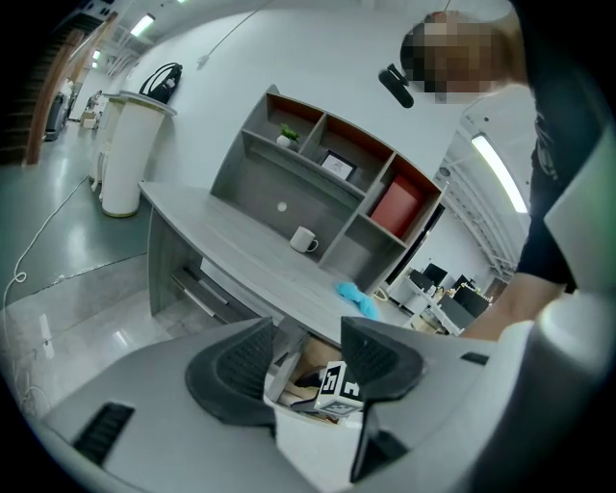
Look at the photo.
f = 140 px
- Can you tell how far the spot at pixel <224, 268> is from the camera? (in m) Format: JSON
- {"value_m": 0.290}
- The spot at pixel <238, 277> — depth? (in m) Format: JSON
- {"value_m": 0.291}
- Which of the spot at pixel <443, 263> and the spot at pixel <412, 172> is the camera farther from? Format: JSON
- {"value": "spot at pixel <443, 263>"}
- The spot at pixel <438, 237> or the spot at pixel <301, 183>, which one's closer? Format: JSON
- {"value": "spot at pixel <301, 183>"}
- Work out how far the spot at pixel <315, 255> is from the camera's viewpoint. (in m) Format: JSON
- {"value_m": 0.710}
